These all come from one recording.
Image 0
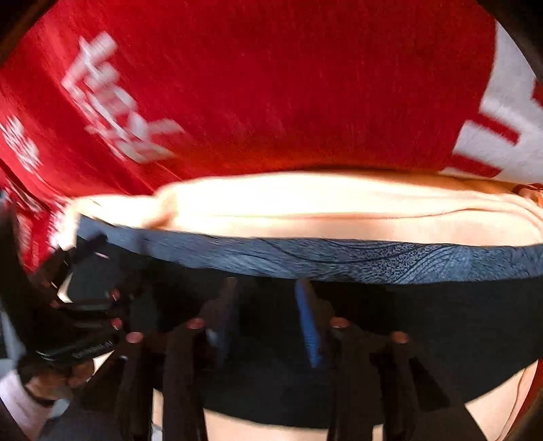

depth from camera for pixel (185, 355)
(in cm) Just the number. 6.5
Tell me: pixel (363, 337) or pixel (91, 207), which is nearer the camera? pixel (363, 337)
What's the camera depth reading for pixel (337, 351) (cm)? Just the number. 7.2
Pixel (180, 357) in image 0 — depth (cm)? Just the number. 6.3
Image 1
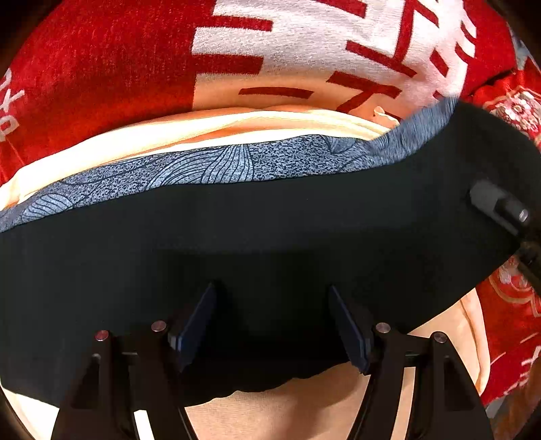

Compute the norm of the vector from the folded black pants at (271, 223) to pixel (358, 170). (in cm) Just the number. 8.2
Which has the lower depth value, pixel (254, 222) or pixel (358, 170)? pixel (254, 222)
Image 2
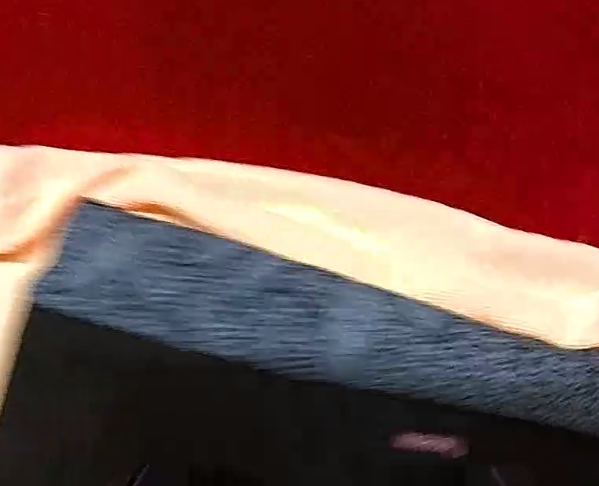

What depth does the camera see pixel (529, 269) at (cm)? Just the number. 18.9
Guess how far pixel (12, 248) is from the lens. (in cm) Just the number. 19.2
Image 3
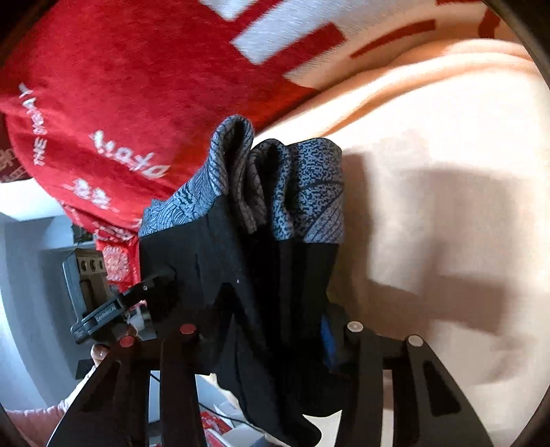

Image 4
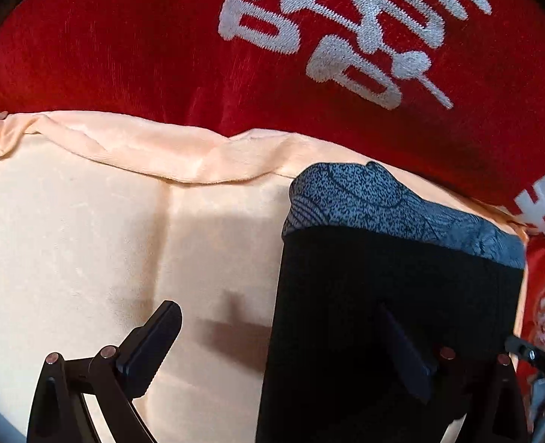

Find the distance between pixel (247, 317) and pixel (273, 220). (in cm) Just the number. 8.1
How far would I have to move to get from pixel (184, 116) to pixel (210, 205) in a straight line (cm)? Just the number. 8.3
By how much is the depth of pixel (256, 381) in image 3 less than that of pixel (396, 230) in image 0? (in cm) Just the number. 5.1
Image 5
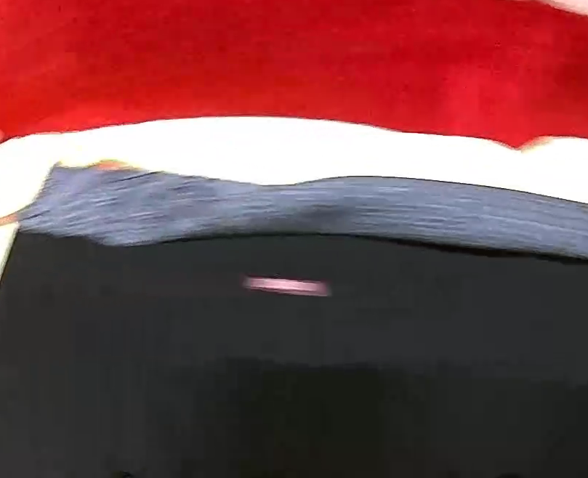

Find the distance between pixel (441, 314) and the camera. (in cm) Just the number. 19.6
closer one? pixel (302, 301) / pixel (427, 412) pixel (427, 412)
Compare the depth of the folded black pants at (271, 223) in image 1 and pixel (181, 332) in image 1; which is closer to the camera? pixel (181, 332) in image 1
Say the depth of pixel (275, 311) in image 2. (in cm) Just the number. 18.0
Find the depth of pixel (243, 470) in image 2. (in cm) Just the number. 15.1
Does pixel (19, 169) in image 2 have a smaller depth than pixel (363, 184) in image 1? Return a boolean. False
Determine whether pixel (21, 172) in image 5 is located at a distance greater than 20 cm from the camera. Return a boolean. True
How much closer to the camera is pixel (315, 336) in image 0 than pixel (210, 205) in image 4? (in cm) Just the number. 10.6
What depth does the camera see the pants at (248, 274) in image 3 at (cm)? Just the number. 9.1
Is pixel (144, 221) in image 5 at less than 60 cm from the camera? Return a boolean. True
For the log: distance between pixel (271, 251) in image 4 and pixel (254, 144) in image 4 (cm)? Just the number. 8.8
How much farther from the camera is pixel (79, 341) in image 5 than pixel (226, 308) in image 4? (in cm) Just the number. 6.1
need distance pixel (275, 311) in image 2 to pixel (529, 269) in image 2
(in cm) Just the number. 10.8
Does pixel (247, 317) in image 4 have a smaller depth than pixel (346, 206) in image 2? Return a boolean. True
